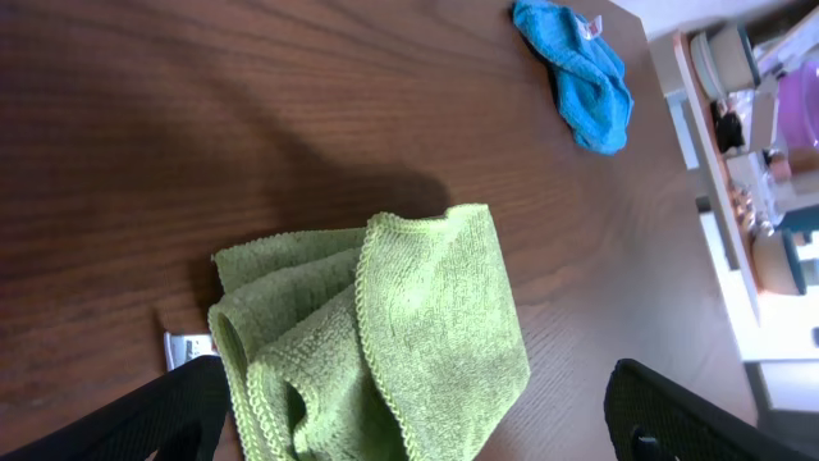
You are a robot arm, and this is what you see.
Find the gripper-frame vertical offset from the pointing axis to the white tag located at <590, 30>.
3in up
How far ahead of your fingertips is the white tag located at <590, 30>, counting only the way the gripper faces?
16in
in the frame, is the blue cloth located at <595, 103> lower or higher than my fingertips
higher
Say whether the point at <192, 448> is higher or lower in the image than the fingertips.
lower
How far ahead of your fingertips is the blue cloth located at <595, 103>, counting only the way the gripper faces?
14in
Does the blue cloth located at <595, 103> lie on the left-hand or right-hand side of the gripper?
right
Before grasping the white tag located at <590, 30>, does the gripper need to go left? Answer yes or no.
no
